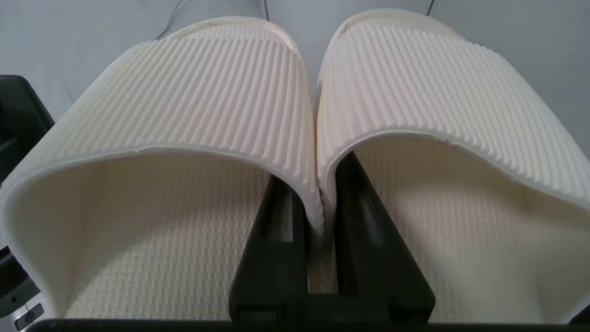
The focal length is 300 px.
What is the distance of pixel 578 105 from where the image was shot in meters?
0.370

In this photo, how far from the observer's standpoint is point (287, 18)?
466mm
